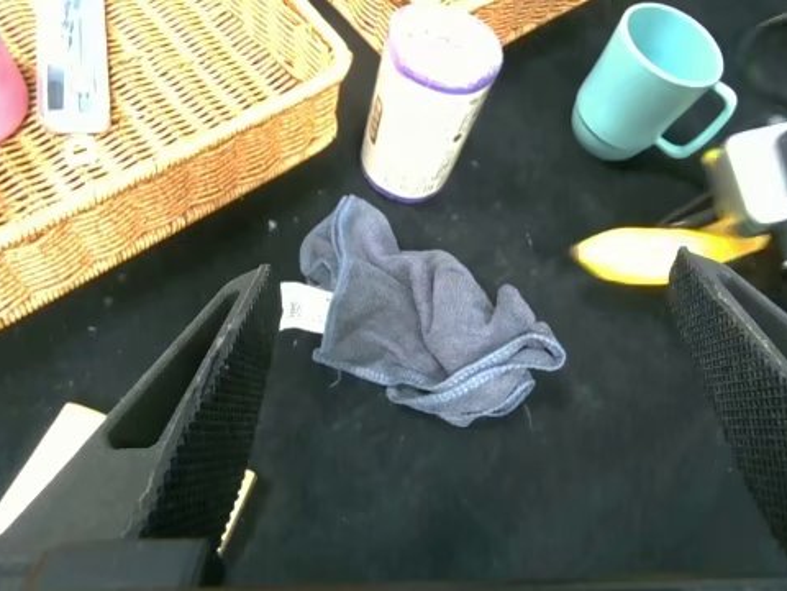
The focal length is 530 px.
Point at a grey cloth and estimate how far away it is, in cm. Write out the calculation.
Location: (420, 337)
Endpoints: (301, 258), (529, 390)
Apparent span = √((529 - 301)² + (390 - 258)²) = 263 px
True span ≈ 15.5 cm
Depth = focal length · true span / apparent span = 530 · 15.5 / 263 = 31.2 cm
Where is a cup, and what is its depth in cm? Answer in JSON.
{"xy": [614, 128], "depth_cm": 39.8}
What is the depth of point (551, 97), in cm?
44.7
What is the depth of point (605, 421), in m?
0.335
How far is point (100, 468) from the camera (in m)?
0.073
